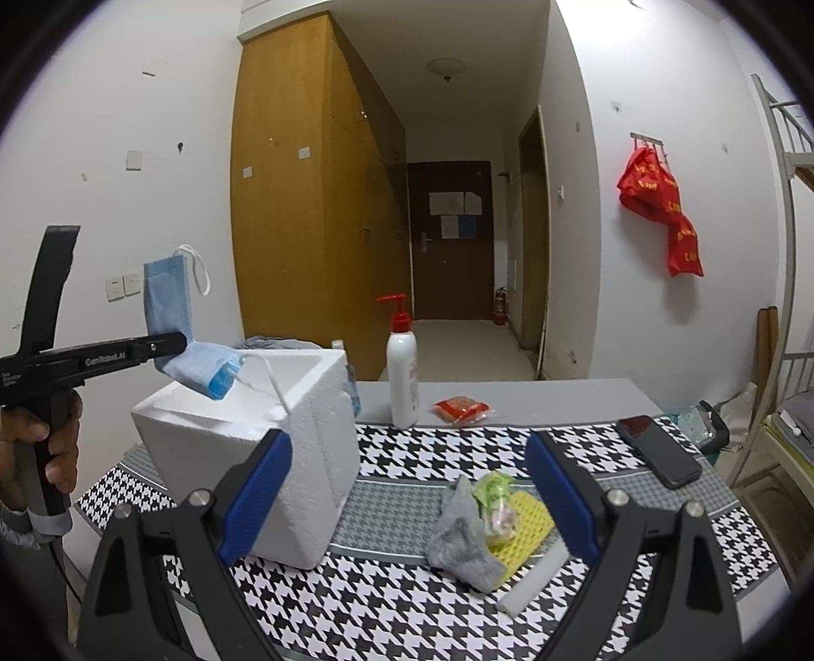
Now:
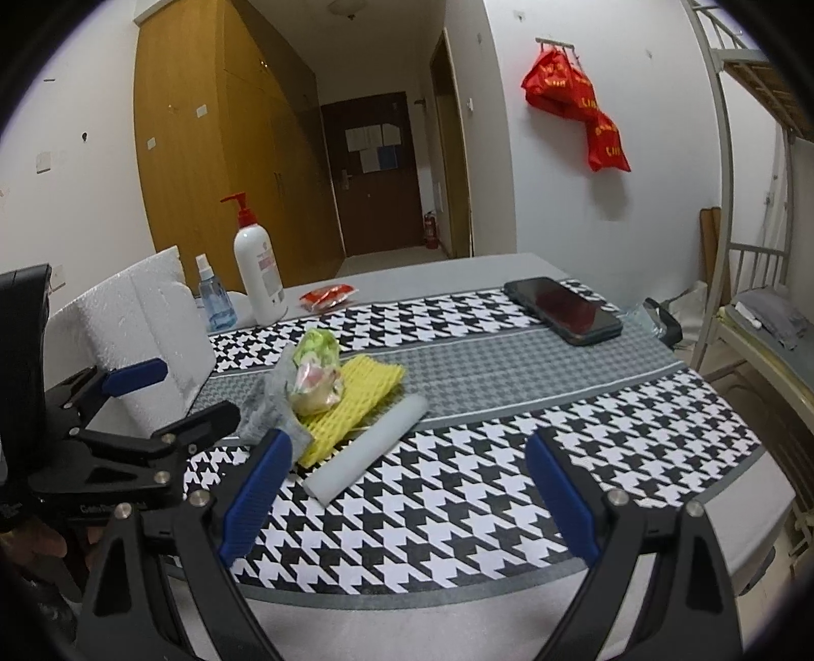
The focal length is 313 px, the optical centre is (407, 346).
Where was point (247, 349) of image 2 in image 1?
[389, 453]
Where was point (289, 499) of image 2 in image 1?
[481, 613]
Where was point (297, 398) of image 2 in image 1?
[491, 536]
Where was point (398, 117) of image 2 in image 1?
[481, 186]
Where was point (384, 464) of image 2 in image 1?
[552, 585]
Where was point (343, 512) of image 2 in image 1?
[527, 621]
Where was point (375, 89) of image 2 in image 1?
[462, 154]
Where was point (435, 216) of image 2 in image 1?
[507, 293]
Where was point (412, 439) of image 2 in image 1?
[568, 565]
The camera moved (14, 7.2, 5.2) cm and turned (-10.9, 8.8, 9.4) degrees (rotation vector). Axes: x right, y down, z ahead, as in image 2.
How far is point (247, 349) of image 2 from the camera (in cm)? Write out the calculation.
Match in image 1: (389, 453)
Lens distortion: too large to triangulate
Depth by eye ~ 37.5 cm
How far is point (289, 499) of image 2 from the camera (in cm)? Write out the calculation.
Match in image 1: (481, 613)
Lens distortion: too large to triangulate
Depth by eye ~ 17.8 cm
